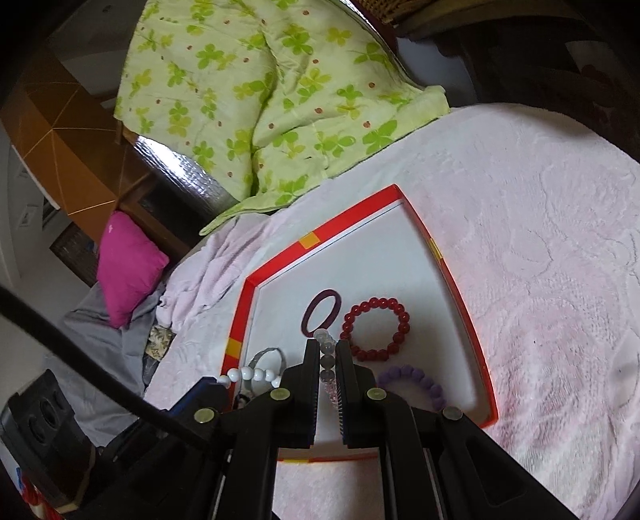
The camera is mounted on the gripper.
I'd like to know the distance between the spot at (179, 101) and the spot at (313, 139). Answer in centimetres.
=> Close to 54.5 cm.
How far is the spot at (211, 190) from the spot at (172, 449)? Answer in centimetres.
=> Estimated: 104.5 cm.
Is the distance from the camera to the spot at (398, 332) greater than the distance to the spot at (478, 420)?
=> yes
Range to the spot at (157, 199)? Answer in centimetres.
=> 83.5 cm or so.
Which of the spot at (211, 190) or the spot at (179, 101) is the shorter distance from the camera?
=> That's the spot at (179, 101).
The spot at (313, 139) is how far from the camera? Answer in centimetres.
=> Its depth is about 59.5 cm.
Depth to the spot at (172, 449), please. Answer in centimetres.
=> Depth: 4.9 cm.
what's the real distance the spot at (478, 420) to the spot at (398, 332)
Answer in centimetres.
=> They're about 9.4 cm apart.
